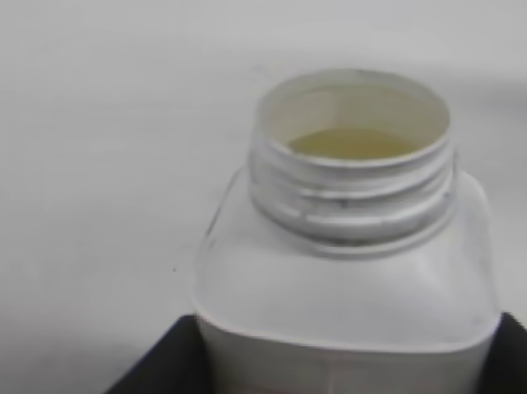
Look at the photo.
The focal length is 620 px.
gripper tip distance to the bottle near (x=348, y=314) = 2.3 centimeters
